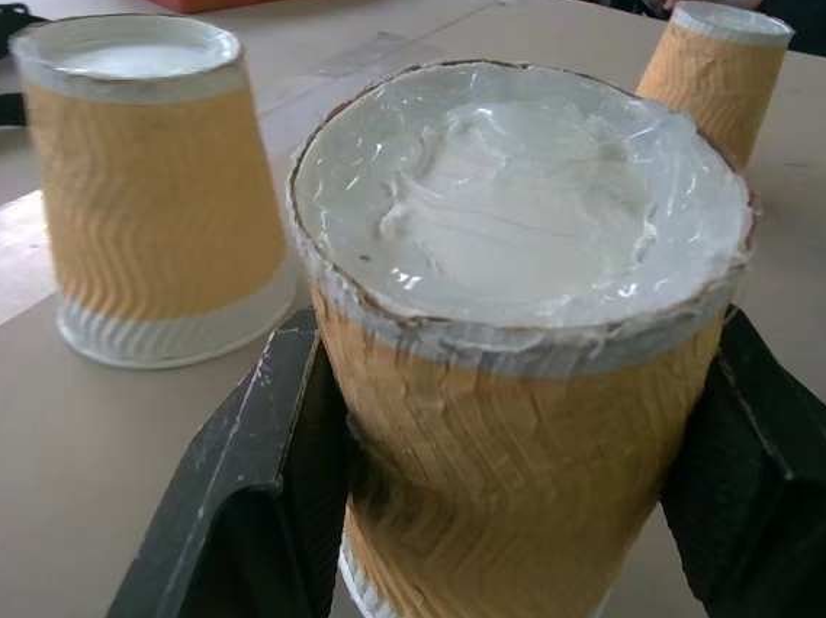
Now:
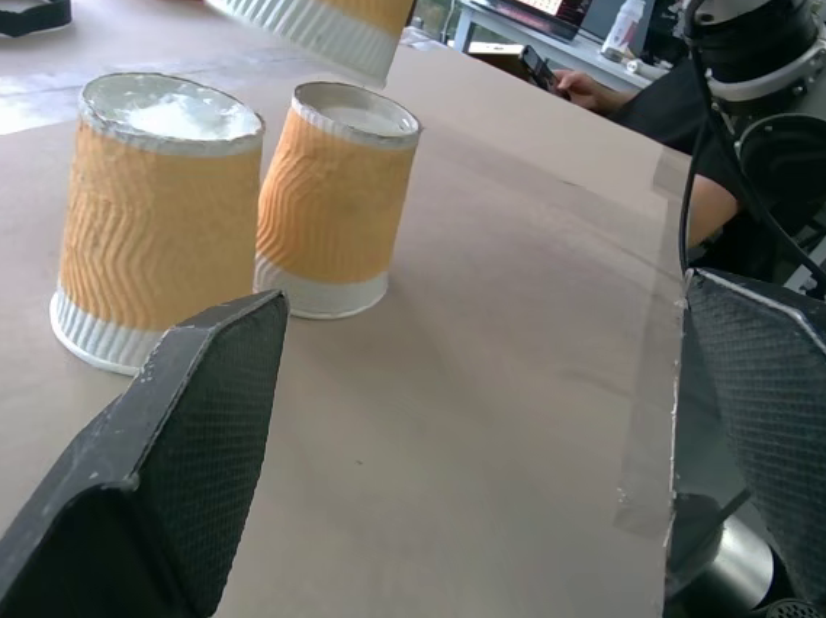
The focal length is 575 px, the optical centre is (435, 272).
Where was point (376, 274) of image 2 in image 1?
hidden
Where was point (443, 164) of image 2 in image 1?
hidden
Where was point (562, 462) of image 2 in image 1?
out of view
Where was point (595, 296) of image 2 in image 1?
out of view
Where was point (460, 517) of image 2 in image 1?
out of view
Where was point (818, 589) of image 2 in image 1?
on the gripper
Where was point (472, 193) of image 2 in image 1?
hidden
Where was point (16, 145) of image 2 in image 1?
[34, 335]
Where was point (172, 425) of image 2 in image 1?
on the gripper
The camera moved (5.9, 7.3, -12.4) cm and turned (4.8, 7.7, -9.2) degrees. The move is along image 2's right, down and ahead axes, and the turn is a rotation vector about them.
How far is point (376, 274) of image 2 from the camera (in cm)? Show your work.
Same point in image 1: hidden, so can't triangulate
Estimated depth ≈ 26.7 cm
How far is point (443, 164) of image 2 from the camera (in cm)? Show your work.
Same point in image 1: hidden, so can't triangulate
Estimated depth ≈ 43.4 cm
